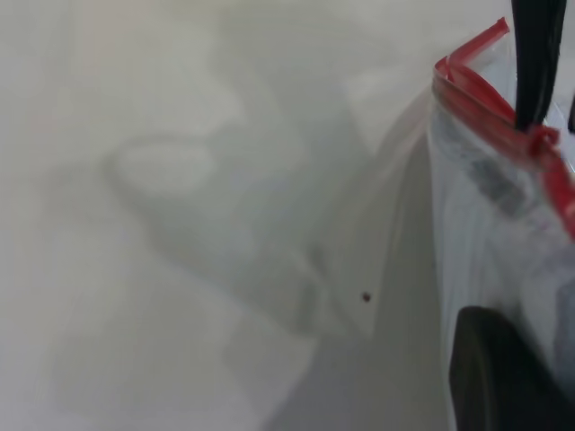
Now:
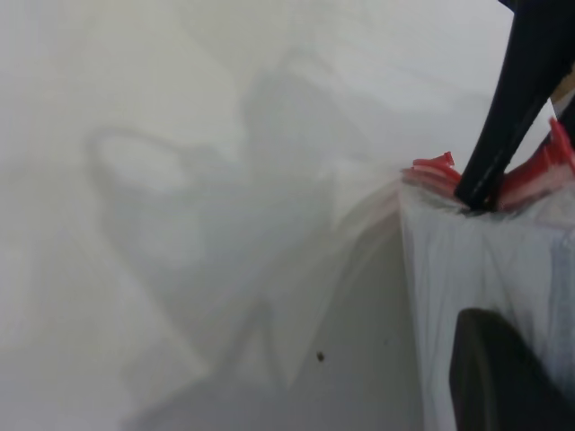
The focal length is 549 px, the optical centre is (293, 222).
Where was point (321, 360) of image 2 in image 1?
[367, 300]
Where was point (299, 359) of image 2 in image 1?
[344, 307]
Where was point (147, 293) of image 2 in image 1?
[170, 292]
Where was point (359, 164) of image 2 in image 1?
[358, 74]
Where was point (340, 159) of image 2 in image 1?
[335, 76]
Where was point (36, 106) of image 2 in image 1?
[3, 140]
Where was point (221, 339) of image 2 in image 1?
[258, 314]
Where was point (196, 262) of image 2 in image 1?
[210, 244]
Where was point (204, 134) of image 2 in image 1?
[181, 104]
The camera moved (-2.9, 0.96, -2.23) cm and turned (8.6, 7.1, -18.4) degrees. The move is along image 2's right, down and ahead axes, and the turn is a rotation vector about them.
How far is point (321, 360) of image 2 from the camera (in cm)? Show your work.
In image 1: (367, 300)
Lens distortion: small
Corrected for the turn = (367, 300) rotated by (-8.6, -7.1, 18.4) degrees = (258, 394)
Shift in x = 258 − 321 = -63 px
Pixels from centre = 258 − 293 = -35 px
Depth = (focal length × move right − pixels from centre × move ahead) ÷ shift = (549 × (-2.9) − (-35) × (-2.23)) ÷ (-63) = (-1592.1 − 78.05) ÷ (-63) = -1670.15 ÷ (-63) = 26.5 cm
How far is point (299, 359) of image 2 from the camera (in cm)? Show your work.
In image 1: (344, 307)
Lens distortion: small
Corrected for the turn = (344, 307) rotated by (-8.6, -7.1, 18.4) degrees = (234, 394)
Shift in x = 234 − 299 = -65 px
Pixels from centre = 234 − 293 = -59 px
Depth = (focal length × move right − pixels from centre × move ahead) ÷ shift = (549 × (-2.9) − (-59) × (-2.23)) ÷ (-65) = (-1592.1 − 131.57) ÷ (-65) = -1723.67 ÷ (-65) = 26.5 cm
